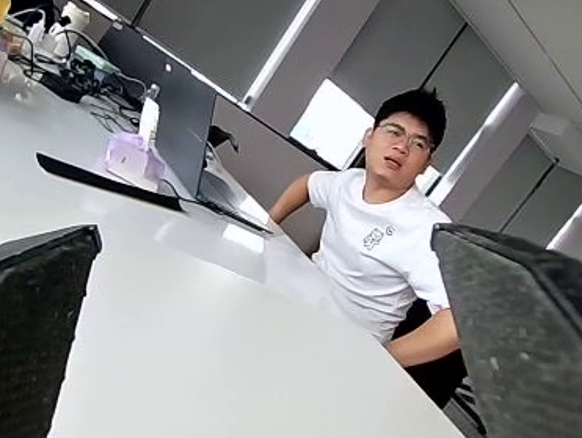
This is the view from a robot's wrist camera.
point <11, 71> range from camera (centimetres): 99.6
measured distance point <167, 322> to point <187, 405> (centimetres): 10.7
point <120, 386> to point <77, 434> depth separation (centimetres): 6.0
farther item, point <375, 357> vs point <167, 322>: point <375, 357>
measured depth of point <55, 267> (centimetres): 7.7
depth to point <187, 405> (centimetres): 37.2
